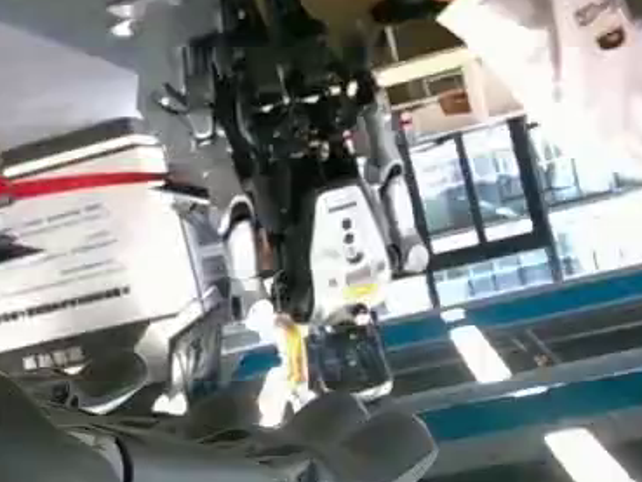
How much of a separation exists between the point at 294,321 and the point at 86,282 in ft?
18.10

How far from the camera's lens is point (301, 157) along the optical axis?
226.5 cm

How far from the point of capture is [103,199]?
7.16 metres

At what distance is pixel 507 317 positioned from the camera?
6.77m

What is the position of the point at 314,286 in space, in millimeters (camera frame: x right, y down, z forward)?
(-27, 128, 2167)

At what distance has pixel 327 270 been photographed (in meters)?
2.18

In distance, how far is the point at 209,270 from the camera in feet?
24.08

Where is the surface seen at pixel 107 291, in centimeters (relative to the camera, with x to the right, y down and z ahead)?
(-213.1, 50.0, 729.5)

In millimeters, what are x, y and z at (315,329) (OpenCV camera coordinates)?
(-24, 266, 2297)

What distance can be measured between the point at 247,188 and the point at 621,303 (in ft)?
17.76

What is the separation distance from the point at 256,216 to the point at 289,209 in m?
0.10

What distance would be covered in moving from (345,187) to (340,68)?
407mm

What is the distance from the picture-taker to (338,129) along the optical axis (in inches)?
89.23

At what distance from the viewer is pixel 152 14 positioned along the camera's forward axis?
364.2cm

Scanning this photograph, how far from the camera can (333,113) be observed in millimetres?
2268

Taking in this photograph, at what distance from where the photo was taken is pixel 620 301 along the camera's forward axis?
6751 mm
